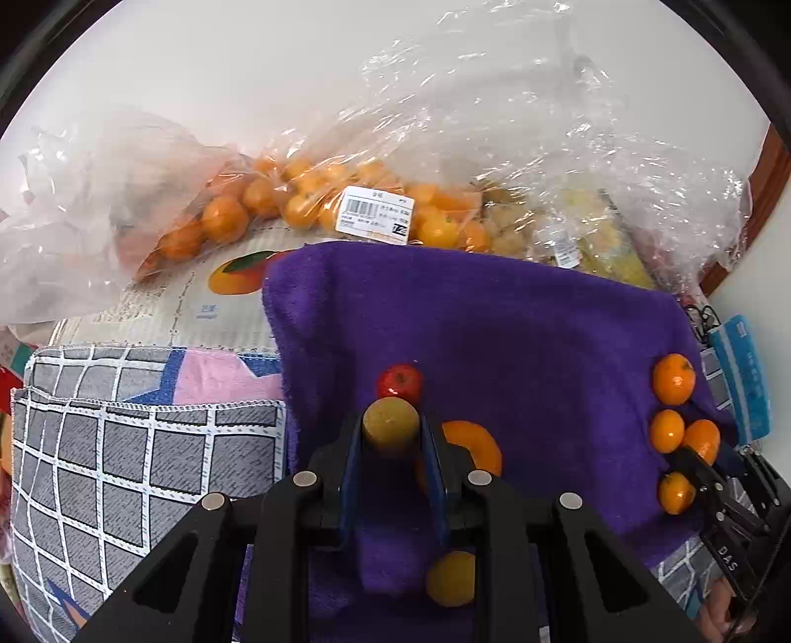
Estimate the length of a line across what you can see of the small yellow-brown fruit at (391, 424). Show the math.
Real span ≈ 2.2 cm
Edges: (385, 452), (397, 397)
Span in the image = √((397 - 385)² + (452 - 397)²) = 56 px
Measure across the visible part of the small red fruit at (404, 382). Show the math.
Real span ≈ 2.1 cm
Edges: (379, 377), (421, 386)
Span in the image = √((421 - 379)² + (386 - 377)²) = 43 px
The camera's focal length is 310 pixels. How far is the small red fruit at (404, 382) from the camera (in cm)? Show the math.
Distance from the camera = focal length · real span / span in the image = 310 · 2.1 / 43 = 15.1 cm
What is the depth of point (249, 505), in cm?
6.7
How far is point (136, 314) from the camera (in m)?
0.17
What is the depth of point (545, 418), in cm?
16.3
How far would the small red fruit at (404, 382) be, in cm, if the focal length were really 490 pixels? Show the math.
Distance from the camera = focal length · real span / span in the image = 490 · 2.1 / 43 = 23.9 cm
